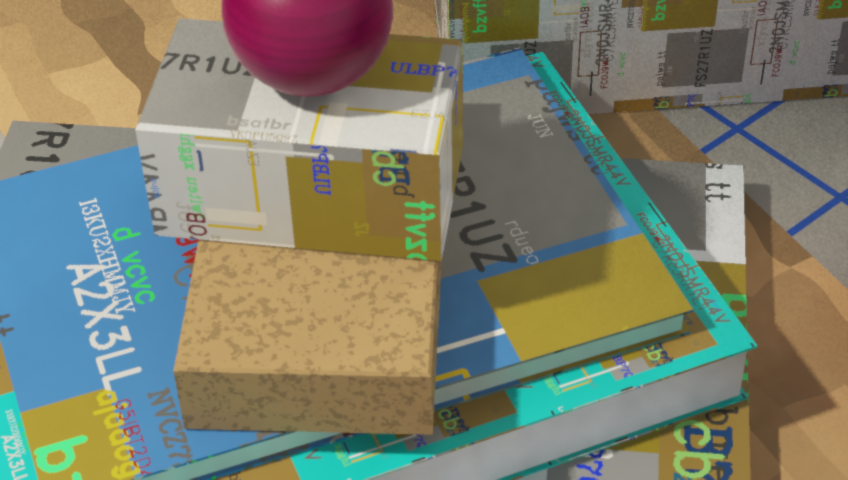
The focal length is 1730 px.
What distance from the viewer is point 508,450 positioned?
1.535 feet

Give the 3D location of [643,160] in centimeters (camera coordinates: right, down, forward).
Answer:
(7.2, -2.6, 56.6)

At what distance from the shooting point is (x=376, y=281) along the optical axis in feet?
1.478

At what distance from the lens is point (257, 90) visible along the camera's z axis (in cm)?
44.5

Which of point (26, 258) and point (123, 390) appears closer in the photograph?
point (123, 390)

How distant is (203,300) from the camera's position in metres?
0.447

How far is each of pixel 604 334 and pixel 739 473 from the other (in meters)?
0.055

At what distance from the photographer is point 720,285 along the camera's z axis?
526mm

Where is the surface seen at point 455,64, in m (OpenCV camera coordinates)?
(0.008, -0.046, 0.451)

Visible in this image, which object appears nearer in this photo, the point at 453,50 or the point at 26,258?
the point at 453,50

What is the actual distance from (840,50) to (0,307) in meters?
0.295

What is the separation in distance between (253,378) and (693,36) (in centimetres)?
22.5

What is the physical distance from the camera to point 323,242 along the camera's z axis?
0.455m

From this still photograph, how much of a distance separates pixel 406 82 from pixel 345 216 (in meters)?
0.038

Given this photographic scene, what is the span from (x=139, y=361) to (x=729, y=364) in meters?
0.162

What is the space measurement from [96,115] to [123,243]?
0.124m

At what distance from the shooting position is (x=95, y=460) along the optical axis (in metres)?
0.442

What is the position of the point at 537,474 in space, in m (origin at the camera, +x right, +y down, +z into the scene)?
(0.031, 0.065, 0.477)

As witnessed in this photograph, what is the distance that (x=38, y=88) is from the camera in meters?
0.619

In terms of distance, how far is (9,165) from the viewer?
570 mm
